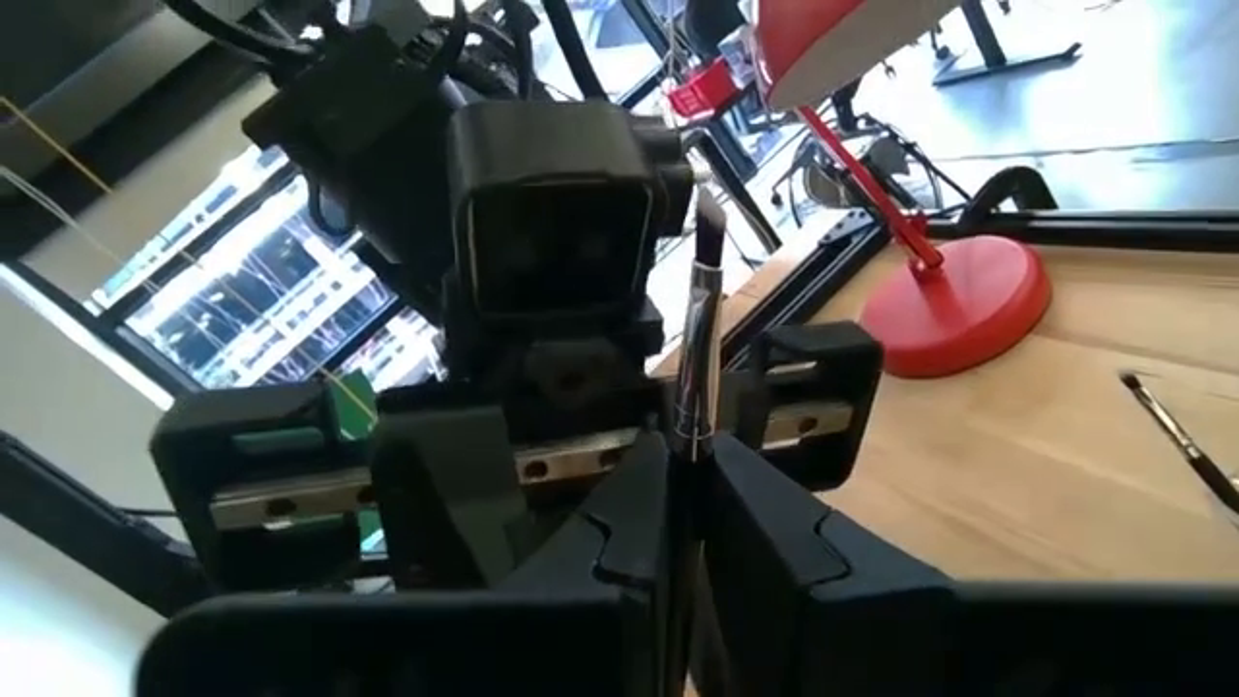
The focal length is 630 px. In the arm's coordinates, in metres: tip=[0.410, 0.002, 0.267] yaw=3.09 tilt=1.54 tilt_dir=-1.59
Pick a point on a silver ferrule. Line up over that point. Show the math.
Silver ferrule: at (692, 378)
Spot straight below the gripper: below the image
Gap right in the image ~ 0.010 m
Gap up in the image ~ -0.005 m, after correcting for the viewing angle (in raw pixels, the point is above the landing spot)
Image right, in the arm's axes = (cos(yaw), sin(yaw)) = (cos(3.09), sin(3.09)) = (-0.999, 0.052)
Image up, in the arm's axes = (-sin(yaw), cos(yaw)) = (-0.052, -0.999)
Move = gap right * image right + gap up * image up = 0.010 * (-0.999, 0.052) + (-0.005) * (-0.052, -0.999) = (-0.010, 0.006) m
New position = tip + move = (0.410, 0.002) + (-0.010, 0.006) = (0.400, 0.008) m
Length of the move = sqrt((-0.010)**2 + 0.006**2) = 0.012 m
Already lined up (within 0.02 m)? 0.012 < 0.02, so yes
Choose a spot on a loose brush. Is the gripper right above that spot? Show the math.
Loose brush: at (1181, 436)
Spot straight below the gripper: below the image
Gap right in the image ~ 0.148 m
Gap up in the image ~ 0.197 m
Image right, in the arm's axes = (cos(yaw), sin(yaw)) = (cos(3.09), sin(3.09)) = (-0.999, 0.052)
Image up, in the arm's axes = (-sin(yaw), cos(yaw)) = (-0.052, -0.999)
Move = gap right * image right + gap up * image up = 0.148 * (-0.999, 0.052) + 0.197 * (-0.052, -0.999) = (-0.158, -0.189) m
New position = tip + move = (0.410, 0.002) + (-0.158, -0.189) = (0.252, -0.187) m
Length of the move = sqrt((-0.158)**2 + (-0.189)**2) = 0.246 m
Lined up (within 0.02 m)? 0.246 >= 0.02, so no
